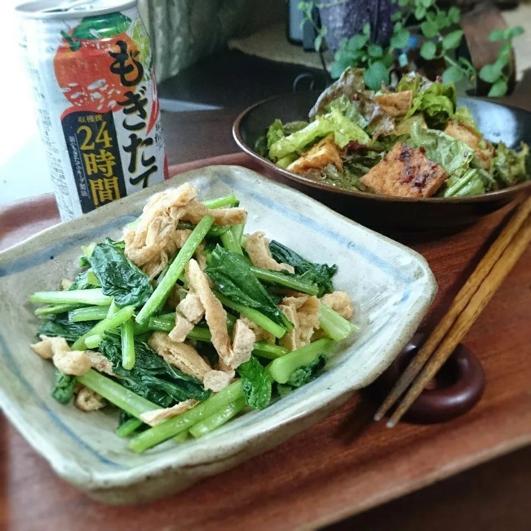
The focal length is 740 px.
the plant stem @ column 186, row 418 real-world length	4.9 cm.
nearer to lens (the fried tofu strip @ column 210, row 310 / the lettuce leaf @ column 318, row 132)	The fried tofu strip.
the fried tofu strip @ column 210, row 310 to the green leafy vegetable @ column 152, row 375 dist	3.6 cm.
